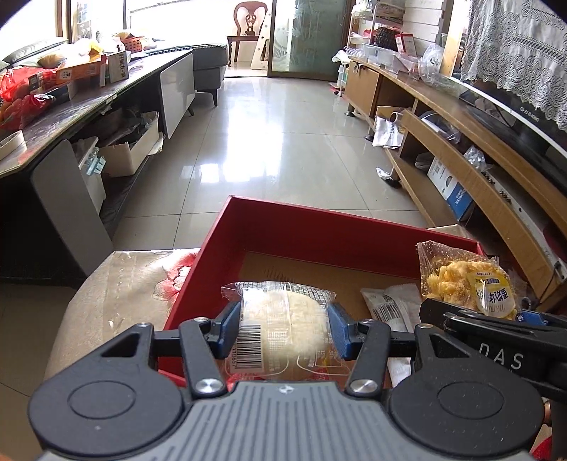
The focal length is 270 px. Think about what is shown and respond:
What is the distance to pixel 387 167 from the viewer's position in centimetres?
102.2

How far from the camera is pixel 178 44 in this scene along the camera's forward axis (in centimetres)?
112.3

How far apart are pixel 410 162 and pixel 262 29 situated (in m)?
2.37

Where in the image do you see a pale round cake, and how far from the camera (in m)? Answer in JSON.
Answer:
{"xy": [283, 319], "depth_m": 0.138}

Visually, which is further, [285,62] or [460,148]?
[285,62]

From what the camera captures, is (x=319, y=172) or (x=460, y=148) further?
(x=319, y=172)

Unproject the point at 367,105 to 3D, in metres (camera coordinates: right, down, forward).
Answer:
(0.394, -0.679, 1.107)

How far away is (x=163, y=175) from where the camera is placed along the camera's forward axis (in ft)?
2.80

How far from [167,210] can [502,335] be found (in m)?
0.81

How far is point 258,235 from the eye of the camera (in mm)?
277

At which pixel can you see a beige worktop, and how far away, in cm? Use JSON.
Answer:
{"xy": [131, 280], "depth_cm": 25.4}

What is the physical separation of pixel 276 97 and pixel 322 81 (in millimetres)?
902

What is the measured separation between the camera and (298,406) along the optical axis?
0.05m

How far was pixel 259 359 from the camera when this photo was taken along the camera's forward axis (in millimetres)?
130

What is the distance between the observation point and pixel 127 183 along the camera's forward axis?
1.985 feet

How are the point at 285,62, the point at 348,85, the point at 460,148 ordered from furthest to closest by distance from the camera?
1. the point at 285,62
2. the point at 348,85
3. the point at 460,148

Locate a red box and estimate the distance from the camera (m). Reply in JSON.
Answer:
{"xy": [329, 230], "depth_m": 0.259}

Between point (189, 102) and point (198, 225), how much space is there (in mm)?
821

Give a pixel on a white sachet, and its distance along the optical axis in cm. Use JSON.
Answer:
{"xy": [387, 305], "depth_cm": 23.2}

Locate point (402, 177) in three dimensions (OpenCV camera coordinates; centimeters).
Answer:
(36.6, -21.6, 75.1)

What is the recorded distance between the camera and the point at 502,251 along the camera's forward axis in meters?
0.55
